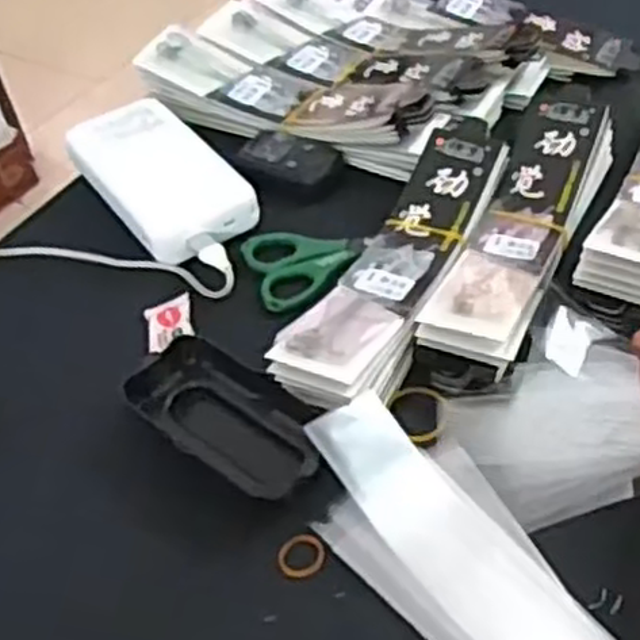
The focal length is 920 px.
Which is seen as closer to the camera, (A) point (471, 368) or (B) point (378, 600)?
(B) point (378, 600)

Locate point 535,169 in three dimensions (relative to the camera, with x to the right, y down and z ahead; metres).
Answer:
(0.129, -0.090, 0.544)

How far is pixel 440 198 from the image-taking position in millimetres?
536

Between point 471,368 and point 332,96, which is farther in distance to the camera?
point 332,96

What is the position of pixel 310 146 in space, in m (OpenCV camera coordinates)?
(-0.005, -0.111, 0.599)

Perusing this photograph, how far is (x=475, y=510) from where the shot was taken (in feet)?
1.36

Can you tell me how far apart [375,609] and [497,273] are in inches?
7.35

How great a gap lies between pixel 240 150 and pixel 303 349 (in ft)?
0.66

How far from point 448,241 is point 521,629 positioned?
22.2cm

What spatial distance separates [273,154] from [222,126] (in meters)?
0.05

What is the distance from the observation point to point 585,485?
0.41 meters

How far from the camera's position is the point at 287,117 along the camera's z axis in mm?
615

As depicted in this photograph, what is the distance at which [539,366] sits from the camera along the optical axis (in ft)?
1.53

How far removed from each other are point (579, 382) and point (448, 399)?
0.221ft

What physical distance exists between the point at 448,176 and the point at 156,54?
0.24m

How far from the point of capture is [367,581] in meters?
0.40

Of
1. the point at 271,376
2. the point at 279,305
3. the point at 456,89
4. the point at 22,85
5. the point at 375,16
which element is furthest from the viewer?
the point at 22,85

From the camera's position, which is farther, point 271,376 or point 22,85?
point 22,85

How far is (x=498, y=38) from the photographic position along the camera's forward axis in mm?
622

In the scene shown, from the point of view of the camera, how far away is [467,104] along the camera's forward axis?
1.957 feet

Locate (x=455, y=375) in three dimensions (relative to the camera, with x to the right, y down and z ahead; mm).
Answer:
(69, 28, 466)

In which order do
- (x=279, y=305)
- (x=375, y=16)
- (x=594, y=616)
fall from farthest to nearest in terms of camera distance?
1. (x=375, y=16)
2. (x=279, y=305)
3. (x=594, y=616)

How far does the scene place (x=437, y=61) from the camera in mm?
618
